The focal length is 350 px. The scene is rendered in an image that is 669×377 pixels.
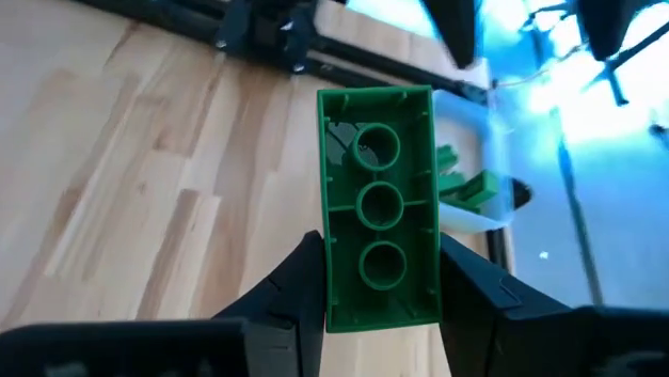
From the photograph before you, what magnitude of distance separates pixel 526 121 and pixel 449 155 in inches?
76.74

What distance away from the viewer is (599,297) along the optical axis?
166.3 cm

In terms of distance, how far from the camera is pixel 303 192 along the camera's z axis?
1.435 ft

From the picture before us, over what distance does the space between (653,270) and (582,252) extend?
51.6cm

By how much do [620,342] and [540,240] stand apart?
1.966 meters

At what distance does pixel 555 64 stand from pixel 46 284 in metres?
3.073

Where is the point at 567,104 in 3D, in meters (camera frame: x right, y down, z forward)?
(1.608, -0.583, 2.330)

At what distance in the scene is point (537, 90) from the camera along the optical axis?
2292 mm

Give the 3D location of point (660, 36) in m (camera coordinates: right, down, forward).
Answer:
(2.408, -1.119, 2.471)

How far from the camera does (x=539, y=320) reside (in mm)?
49

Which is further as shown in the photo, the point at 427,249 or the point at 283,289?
the point at 427,249

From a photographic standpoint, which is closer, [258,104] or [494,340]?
[494,340]

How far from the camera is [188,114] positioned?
17.13 inches

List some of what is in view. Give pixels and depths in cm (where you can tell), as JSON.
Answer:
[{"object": "green block", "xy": [380, 199], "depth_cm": 10.2}, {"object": "clear tray", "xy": [473, 199]}]

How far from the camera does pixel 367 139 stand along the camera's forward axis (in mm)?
103

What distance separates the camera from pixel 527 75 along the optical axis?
7.671 feet

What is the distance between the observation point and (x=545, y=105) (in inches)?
88.45

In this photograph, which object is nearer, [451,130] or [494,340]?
[494,340]
